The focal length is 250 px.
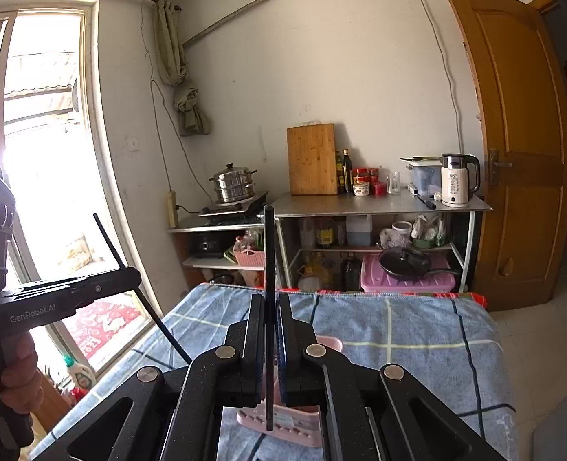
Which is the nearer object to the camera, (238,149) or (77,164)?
(238,149)

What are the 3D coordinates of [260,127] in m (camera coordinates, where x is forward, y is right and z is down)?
(1.567, -0.148, -0.686)

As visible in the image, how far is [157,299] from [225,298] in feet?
3.367

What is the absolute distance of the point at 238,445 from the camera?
25.4cm

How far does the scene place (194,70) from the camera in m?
1.513

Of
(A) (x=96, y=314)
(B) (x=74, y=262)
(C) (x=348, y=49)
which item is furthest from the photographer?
(B) (x=74, y=262)

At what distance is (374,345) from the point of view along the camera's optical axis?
1.339 feet

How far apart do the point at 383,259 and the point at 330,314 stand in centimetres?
87.4

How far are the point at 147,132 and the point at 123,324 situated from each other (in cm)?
141.8

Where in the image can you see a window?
[24,149]

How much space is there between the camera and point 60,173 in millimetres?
2323

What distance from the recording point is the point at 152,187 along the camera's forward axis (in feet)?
4.433

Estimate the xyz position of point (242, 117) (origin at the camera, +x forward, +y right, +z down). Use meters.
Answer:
(1.575, -0.272, -0.775)

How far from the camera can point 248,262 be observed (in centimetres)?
139.2

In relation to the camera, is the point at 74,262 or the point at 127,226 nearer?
the point at 127,226

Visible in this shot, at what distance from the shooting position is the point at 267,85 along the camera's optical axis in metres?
1.446

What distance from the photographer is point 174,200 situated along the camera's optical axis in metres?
1.464

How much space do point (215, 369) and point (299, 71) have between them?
65.40 inches
